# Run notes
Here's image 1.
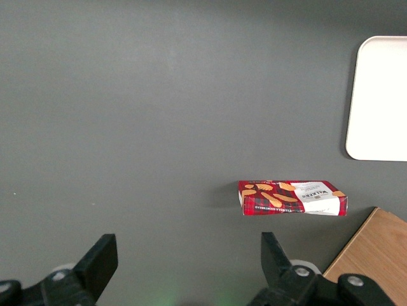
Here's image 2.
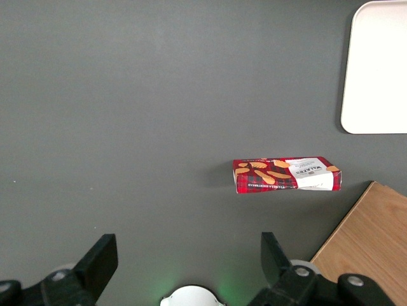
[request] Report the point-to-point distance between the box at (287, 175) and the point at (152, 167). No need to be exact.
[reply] 316 mm.
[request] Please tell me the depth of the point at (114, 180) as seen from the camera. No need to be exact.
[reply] 623 mm.
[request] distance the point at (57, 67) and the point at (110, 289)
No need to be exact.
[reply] 608 mm.
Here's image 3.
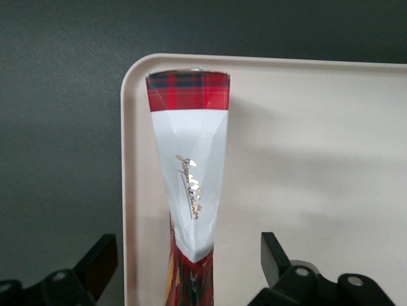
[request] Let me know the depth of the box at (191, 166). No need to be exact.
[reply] 114 mm.
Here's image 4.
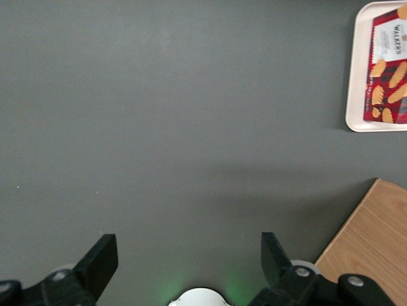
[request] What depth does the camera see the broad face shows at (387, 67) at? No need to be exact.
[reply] 497 mm.
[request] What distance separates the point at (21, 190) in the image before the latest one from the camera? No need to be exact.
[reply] 231 mm.
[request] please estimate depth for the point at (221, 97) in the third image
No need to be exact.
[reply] 112 mm.
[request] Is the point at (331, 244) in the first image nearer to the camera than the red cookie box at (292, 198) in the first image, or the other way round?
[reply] The red cookie box at (292, 198) in the first image.
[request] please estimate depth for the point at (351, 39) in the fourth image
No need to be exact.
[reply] 526 mm.
